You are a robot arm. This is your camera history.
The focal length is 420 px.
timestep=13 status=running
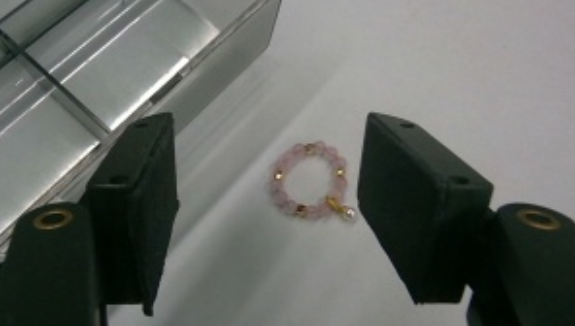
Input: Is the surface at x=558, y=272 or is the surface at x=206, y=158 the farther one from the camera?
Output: The surface at x=206, y=158
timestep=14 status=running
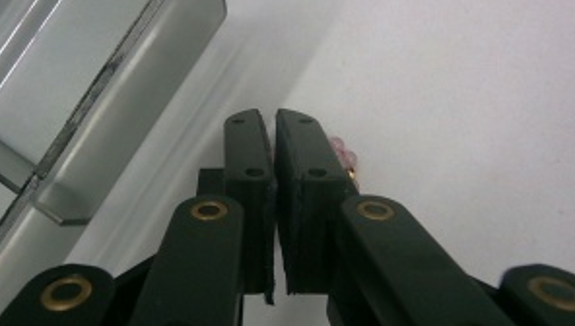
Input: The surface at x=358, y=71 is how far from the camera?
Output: 11.7 centimetres
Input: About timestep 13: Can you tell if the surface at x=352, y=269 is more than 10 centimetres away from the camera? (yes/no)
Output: Yes
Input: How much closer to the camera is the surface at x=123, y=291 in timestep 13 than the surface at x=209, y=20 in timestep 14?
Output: 2.6 centimetres
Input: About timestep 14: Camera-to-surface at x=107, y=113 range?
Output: 7.7 centimetres
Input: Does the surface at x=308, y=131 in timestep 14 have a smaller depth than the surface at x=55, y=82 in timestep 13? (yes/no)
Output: Yes
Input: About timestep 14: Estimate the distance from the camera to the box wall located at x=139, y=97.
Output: 8.9 centimetres
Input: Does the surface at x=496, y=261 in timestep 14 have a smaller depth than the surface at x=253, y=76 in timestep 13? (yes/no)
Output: Yes
